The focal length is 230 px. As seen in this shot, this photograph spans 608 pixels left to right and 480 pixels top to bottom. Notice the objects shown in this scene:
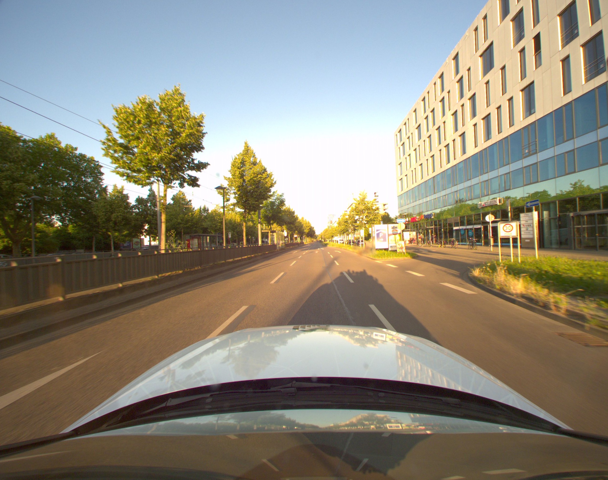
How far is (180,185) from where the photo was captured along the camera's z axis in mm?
10583

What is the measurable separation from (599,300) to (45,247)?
211 feet

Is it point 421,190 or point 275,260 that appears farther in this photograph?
point 421,190

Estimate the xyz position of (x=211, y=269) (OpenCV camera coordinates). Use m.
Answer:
(-4.82, 1.52, 11.34)

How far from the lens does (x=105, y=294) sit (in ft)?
18.7

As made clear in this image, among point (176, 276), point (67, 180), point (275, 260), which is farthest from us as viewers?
point (67, 180)

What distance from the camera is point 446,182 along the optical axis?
107ft

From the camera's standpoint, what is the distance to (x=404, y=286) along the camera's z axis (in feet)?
23.7

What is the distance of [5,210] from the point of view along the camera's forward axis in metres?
20.4

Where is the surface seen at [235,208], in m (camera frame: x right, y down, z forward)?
(-6.07, -2.50, 19.01)

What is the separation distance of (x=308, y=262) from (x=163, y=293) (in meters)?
9.80

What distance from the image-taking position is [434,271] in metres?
9.73

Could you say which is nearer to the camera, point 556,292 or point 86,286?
point 556,292

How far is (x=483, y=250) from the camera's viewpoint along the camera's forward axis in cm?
1998

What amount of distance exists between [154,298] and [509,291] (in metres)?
9.23

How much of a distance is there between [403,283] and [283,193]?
79.5 feet

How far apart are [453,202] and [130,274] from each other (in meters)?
35.6

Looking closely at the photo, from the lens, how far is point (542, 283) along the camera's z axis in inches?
220

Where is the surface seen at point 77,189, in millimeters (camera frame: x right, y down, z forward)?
(-29988, -6358, 29494)

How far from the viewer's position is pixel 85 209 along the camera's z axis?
3008cm

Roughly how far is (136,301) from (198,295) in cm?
146

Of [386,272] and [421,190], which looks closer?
[386,272]

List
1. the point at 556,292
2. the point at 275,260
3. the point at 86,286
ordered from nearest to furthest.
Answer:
the point at 556,292 → the point at 86,286 → the point at 275,260
